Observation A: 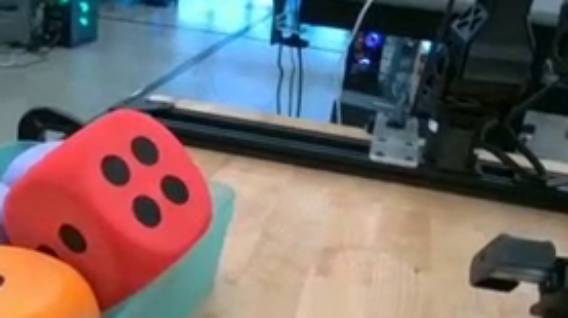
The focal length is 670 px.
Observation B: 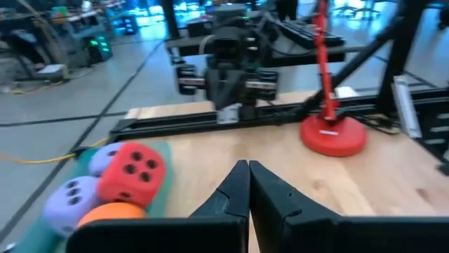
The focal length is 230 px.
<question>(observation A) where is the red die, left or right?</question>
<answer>Left.</answer>
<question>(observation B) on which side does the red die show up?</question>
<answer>Left.</answer>
